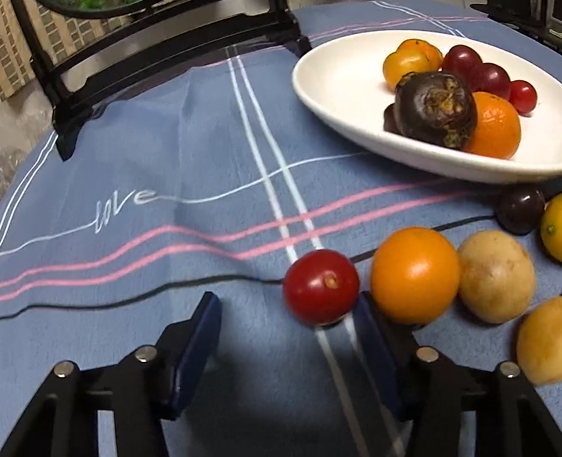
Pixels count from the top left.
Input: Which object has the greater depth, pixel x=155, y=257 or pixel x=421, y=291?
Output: pixel x=155, y=257
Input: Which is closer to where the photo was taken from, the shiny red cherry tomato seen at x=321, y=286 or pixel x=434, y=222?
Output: shiny red cherry tomato seen at x=321, y=286
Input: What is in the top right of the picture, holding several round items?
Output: It is a white dish.
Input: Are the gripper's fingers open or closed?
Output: They are open.
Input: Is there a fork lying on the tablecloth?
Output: No, there isn't.
